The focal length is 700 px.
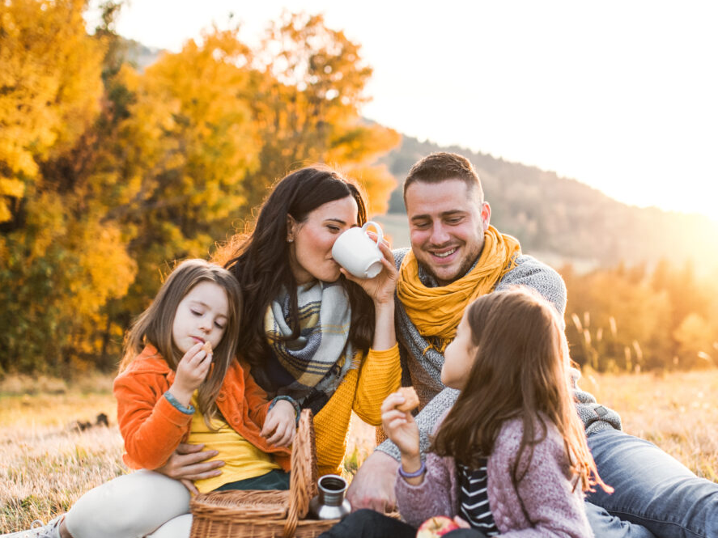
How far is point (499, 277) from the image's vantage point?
3.22 m

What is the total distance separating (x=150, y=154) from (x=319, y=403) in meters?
16.1

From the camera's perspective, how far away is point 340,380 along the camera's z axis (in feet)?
10.7

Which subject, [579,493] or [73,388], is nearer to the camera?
[579,493]

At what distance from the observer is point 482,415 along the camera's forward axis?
2156 millimetres

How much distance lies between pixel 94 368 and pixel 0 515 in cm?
1502

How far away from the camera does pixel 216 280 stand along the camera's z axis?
2929 millimetres

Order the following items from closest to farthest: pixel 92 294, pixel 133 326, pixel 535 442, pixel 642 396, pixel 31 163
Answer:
pixel 535 442 < pixel 133 326 < pixel 642 396 < pixel 31 163 < pixel 92 294

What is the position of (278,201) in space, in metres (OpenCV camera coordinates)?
(-0.35, -0.30, 3.25)

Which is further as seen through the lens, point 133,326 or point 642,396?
point 642,396

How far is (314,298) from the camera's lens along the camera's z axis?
3.19 meters

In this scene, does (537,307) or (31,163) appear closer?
(537,307)

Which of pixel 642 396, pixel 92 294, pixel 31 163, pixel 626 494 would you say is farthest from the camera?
pixel 92 294

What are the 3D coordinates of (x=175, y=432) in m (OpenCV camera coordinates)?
(-0.67, 0.61, 2.65)

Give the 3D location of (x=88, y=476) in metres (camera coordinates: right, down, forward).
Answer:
(-1.56, 1.22, 4.27)

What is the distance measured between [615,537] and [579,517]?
423 millimetres

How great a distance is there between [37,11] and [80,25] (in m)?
1.31

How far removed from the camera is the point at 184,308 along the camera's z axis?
9.53ft

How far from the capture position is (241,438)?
9.80 feet

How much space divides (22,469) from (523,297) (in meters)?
3.66

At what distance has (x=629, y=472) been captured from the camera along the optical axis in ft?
8.54

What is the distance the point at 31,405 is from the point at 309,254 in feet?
30.1

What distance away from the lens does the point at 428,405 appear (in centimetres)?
290
